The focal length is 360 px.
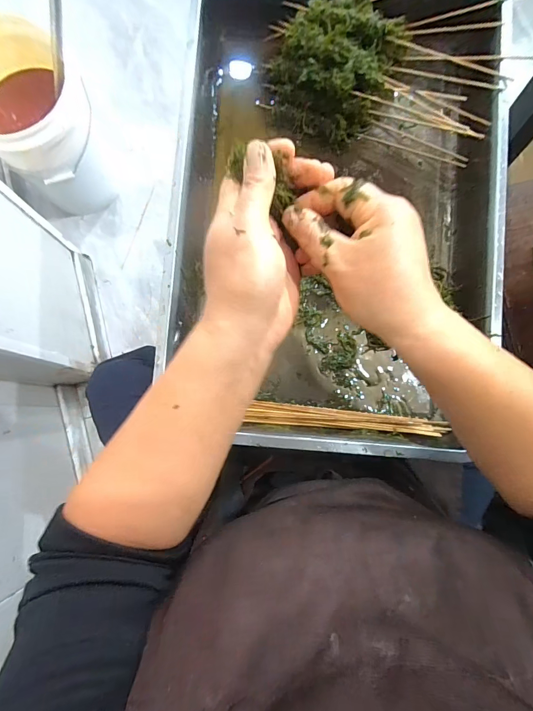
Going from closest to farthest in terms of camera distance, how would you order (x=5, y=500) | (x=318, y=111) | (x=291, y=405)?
(x=291, y=405) < (x=318, y=111) < (x=5, y=500)

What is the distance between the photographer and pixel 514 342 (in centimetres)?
72.2

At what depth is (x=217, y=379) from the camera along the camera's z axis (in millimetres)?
254

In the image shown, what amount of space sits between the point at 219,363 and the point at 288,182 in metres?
0.145

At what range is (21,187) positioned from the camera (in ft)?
3.897

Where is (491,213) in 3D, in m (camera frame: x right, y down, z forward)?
(0.269, -0.160, 0.435)

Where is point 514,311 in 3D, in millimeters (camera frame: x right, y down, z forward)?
(508, -80, 718)

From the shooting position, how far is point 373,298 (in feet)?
0.823

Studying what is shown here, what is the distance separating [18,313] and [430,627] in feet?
2.814

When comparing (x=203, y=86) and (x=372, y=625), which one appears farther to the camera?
(x=203, y=86)

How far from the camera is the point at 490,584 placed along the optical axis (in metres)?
0.202

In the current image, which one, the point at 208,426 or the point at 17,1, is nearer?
the point at 208,426

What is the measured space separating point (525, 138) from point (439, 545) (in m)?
0.711

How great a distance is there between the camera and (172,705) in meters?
0.150

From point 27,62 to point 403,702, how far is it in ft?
4.714

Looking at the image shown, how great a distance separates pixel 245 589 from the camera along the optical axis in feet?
0.718

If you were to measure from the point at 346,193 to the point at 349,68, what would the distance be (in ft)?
1.006

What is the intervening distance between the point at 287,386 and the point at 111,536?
27.6 centimetres

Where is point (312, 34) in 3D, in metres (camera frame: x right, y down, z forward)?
(0.059, -0.372, 0.481)

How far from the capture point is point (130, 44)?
134.4 centimetres

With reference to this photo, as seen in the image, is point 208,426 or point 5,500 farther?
point 5,500

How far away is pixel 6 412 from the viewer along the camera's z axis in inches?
32.24

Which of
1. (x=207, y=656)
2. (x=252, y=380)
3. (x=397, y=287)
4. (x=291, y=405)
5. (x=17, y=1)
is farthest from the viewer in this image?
(x=17, y=1)
